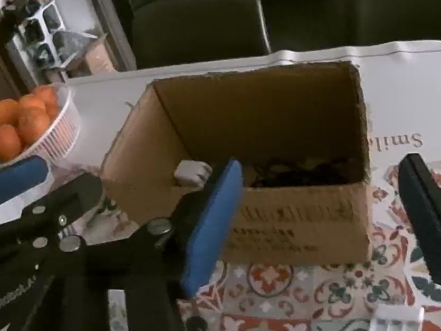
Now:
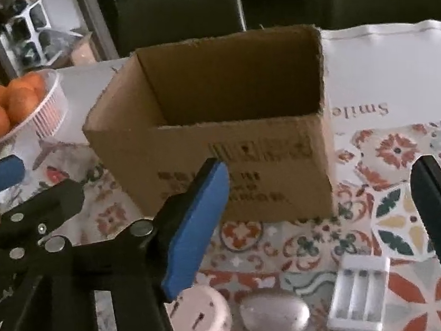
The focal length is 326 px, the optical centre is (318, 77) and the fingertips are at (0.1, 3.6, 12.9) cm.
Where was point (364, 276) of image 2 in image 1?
[398, 326]
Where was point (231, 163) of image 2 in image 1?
[263, 222]
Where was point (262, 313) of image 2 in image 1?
out of view
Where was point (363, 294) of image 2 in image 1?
out of view
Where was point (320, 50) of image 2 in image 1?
[361, 95]
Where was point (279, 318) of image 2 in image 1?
out of view
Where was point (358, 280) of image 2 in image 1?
[392, 330]
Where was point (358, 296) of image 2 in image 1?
out of view
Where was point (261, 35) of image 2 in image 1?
[293, 71]
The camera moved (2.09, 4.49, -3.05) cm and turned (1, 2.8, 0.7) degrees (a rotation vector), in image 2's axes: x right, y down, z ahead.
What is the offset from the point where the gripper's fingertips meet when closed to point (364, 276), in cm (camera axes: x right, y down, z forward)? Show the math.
Match in image 1: (398, 326)
Lens distortion: too large to triangulate
Depth by eye: about 25.1 cm
Right of the camera: about 4.1 cm
Down from the camera: about 17.9 cm
From the fingertips = (right, down, depth) - fingertips = (4.1, 17.9, 25.1) - (0.1, 3.6, 12.9) = (4.0, 14.3, 12.2) cm
Between the fingers? no
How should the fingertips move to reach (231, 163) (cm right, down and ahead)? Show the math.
Match in image 1: (263, 222)
Lens distortion: too large to triangulate
Depth by eye: about 25.6 cm
Right of the camera: about -7.2 cm
Down from the camera: about 7.1 cm
From the fingertips = (right, down, depth) - fingertips = (-7.2, 7.1, 25.6) - (0.1, 3.6, 12.9) = (-7.3, 3.5, 12.7) cm
Between the fingers? no
